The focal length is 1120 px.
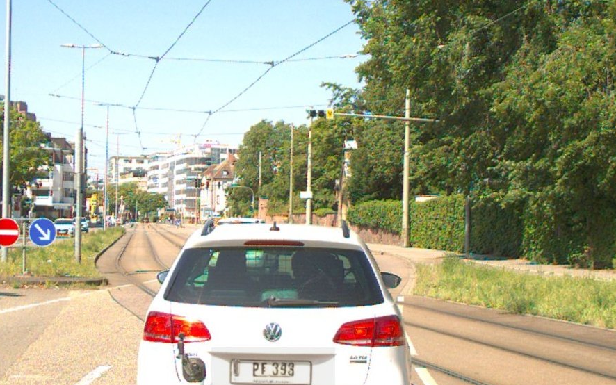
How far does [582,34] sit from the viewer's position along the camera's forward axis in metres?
33.8

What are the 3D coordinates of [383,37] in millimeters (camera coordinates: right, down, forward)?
(2755, -5439, 41849)

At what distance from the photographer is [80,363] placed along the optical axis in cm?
1099

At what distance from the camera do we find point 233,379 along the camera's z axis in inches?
238

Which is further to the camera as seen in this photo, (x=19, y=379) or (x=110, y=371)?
(x=110, y=371)

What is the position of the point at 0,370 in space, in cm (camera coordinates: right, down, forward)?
(-292, 161, 1050)

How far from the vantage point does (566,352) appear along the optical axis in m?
13.3

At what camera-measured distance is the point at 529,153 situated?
4208cm

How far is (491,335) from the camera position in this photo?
15.3 m

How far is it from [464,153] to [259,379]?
34598mm

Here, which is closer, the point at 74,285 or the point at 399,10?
the point at 74,285

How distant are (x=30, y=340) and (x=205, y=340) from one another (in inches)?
299

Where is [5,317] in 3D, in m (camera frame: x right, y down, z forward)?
(-4.45, 1.75, 16.21)

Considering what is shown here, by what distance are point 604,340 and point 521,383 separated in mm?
4286

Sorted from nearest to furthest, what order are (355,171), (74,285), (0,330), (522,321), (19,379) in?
(19,379), (0,330), (522,321), (74,285), (355,171)

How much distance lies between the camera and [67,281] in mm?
23499

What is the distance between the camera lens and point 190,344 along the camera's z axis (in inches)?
239

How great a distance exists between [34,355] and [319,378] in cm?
641

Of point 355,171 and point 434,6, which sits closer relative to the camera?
point 434,6

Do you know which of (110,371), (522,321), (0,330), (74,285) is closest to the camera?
(110,371)

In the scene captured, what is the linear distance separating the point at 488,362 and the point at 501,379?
5.04 feet

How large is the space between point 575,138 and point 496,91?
4.68 metres

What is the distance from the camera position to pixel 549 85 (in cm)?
3256
